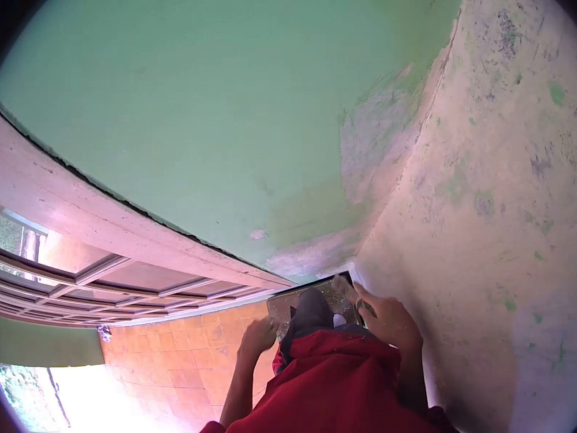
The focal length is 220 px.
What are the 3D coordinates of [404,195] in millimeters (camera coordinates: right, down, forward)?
(175, -34, 304)

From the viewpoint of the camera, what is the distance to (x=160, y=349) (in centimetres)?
154.9

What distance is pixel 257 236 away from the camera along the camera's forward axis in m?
0.370

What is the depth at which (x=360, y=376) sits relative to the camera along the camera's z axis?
29.2 cm

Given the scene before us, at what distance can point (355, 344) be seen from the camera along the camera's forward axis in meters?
0.431

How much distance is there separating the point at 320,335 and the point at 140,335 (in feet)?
6.946

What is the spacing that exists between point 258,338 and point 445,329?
1.181 feet

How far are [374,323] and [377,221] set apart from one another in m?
0.230

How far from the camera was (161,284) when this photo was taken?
0.556 m

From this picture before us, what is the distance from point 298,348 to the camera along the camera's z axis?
18.10 inches

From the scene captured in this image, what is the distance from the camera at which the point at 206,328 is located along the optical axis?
5.286 ft

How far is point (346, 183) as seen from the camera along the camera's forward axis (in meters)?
0.280

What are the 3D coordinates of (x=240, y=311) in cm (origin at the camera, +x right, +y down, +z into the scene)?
(-39.7, 76.6, 164.9)

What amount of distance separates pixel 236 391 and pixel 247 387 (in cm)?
2.6

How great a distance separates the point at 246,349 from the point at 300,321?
0.843 feet

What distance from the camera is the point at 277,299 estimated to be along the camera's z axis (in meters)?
1.340

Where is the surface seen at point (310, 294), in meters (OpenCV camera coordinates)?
(0.087, 0.312, 0.843)
